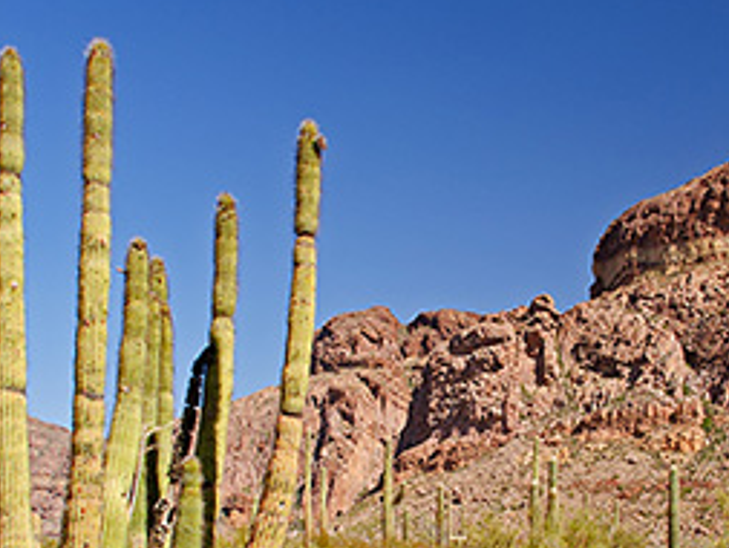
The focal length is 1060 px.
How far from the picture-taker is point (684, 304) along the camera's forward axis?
7742cm

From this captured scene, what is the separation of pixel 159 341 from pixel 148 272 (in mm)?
452

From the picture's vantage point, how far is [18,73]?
601 centimetres

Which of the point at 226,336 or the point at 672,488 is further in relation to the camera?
the point at 672,488

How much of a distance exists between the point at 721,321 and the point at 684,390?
6.54m

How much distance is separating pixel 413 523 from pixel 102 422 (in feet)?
121

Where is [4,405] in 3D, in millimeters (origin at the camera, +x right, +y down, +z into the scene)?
(-1842, 686, 5588)

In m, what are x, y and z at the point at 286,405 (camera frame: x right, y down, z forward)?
(-0.43, 0.74, 5.96)

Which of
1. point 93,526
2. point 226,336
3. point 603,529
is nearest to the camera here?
point 93,526

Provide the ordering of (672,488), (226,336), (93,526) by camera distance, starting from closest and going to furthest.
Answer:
(93,526)
(226,336)
(672,488)

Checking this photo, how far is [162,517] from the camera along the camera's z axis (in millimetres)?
5765

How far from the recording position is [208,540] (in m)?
5.99

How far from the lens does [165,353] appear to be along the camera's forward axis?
646 centimetres

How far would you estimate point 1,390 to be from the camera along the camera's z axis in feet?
18.4

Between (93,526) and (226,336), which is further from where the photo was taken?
(226,336)

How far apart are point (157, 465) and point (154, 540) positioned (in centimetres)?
47

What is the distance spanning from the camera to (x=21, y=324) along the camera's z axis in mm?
5638

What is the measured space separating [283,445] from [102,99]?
212 cm

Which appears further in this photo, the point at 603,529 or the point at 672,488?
the point at 672,488

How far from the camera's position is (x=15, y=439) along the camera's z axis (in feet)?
18.4

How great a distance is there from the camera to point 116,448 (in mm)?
5624

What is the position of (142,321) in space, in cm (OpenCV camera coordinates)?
(-123, 28, 606)

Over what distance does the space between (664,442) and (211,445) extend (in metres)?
53.6
